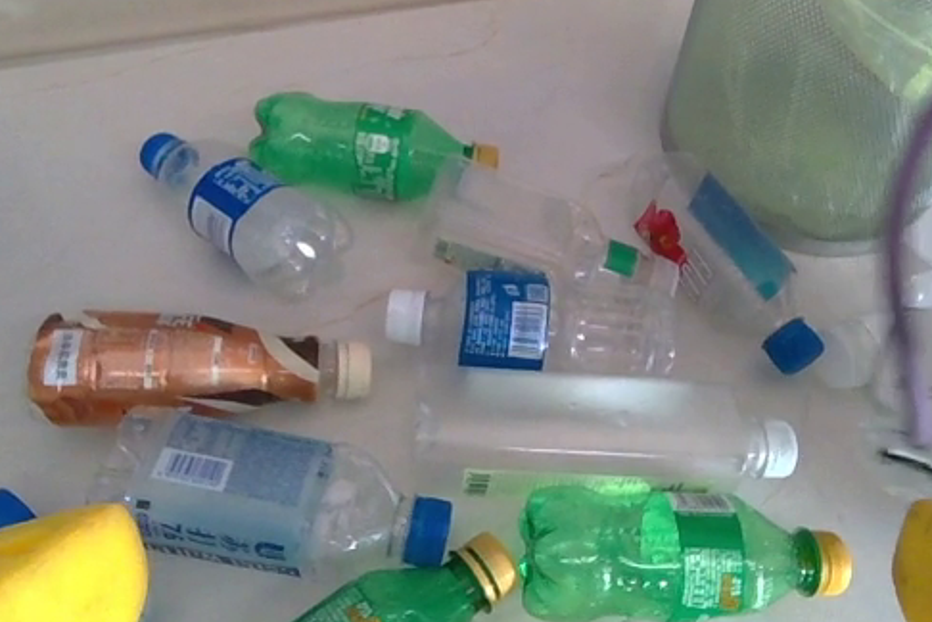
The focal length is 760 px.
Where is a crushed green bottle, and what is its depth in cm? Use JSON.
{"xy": [668, 559], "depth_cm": 33.9}
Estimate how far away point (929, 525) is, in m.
0.088
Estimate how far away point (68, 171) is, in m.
0.502
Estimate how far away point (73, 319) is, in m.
0.372
